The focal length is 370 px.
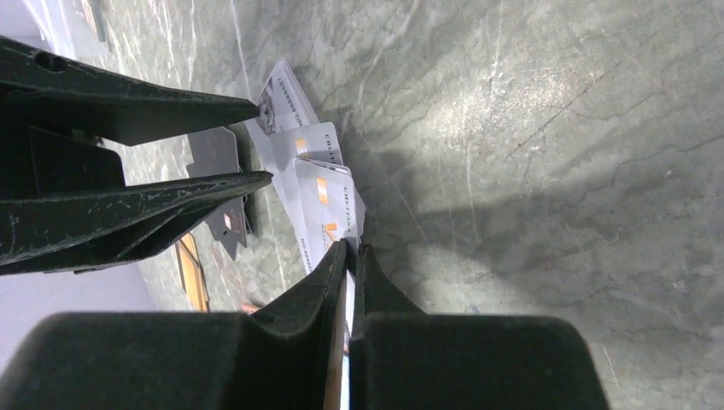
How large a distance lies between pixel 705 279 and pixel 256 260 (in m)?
0.258

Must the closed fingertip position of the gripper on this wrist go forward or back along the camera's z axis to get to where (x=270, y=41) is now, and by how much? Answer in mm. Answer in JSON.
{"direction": "forward", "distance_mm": 32}

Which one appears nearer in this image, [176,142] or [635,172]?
[635,172]

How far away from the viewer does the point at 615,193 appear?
95 millimetres

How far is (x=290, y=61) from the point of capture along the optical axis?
0.571 feet

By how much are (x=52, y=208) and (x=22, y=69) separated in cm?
5.2

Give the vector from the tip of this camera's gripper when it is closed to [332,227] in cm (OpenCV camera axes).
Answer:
(-1.1, -0.8, 2.1)

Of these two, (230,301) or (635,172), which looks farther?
(230,301)

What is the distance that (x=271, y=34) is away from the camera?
0.585 ft

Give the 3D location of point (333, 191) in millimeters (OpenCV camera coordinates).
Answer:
(-15, -5, 160)

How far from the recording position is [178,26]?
0.250 meters

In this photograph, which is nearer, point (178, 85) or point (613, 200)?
point (613, 200)

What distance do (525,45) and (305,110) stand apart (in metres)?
0.099

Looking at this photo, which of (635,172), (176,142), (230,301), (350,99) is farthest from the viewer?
(230,301)

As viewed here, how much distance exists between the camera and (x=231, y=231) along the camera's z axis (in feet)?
0.898

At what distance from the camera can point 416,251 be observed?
15.5cm

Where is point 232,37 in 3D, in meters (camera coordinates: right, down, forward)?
(-0.076, -0.092, 0.205)

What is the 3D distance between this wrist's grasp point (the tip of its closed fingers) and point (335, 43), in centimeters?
8.3

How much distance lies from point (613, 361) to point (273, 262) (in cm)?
20.6

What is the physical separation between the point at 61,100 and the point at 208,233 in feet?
0.716

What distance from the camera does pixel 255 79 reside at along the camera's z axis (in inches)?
7.93

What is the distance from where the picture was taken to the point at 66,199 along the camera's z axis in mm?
130

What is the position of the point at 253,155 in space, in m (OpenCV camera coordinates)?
(-0.072, -0.030, 0.231)

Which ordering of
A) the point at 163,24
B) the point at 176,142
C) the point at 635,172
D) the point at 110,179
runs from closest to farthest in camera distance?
the point at 635,172
the point at 110,179
the point at 163,24
the point at 176,142

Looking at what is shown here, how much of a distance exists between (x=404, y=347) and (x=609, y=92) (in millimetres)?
90

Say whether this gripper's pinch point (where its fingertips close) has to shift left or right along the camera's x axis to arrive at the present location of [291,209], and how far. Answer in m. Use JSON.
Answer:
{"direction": "left", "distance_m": 0.036}

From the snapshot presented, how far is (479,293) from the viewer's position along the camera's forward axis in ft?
0.453
